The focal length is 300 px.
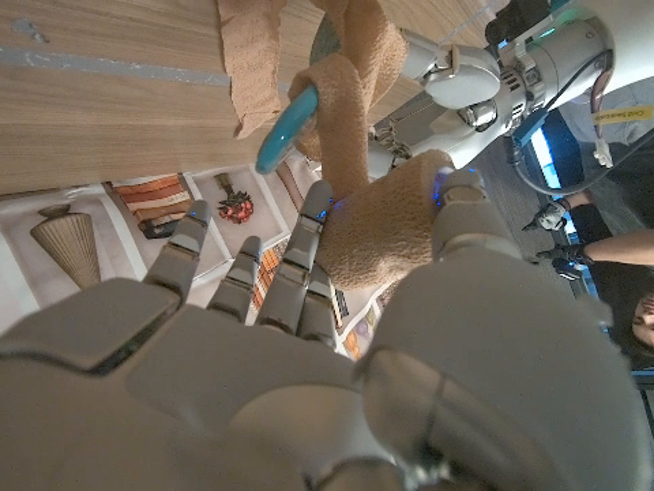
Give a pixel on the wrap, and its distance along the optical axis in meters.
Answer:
(394,224), 0.121 meters

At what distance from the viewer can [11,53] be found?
22.7 centimetres

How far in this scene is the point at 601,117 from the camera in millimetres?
269

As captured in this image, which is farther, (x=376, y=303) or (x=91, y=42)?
(x=376, y=303)

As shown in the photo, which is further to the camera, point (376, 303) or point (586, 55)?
point (376, 303)

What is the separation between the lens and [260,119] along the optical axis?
52.8 centimetres

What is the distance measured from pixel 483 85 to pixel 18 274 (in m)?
0.573

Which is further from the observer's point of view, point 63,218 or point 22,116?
point 63,218

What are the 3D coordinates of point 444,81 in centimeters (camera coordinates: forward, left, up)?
(22.4, -8.1, 10.6)

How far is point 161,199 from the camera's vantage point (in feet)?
1.820

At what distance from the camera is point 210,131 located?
49.7cm

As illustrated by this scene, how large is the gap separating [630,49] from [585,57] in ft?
0.087

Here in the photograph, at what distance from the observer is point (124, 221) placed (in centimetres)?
48.5

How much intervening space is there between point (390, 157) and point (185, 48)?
0.790 ft

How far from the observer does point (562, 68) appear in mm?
264

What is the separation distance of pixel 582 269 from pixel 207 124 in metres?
2.022

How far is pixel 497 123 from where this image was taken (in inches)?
10.61

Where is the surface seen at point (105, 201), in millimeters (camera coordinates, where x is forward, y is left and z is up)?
(475, 371, 68)
